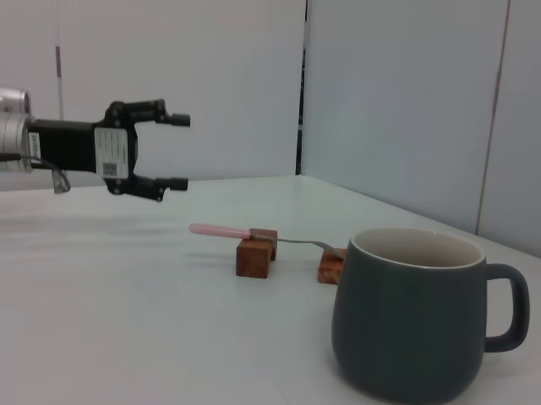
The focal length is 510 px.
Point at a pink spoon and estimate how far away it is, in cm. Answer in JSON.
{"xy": [228, 229], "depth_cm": 48.9}
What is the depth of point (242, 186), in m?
0.85
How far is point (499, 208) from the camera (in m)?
0.61
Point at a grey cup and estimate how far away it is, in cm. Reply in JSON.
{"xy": [405, 321], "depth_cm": 27.9}
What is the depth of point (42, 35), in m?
0.72
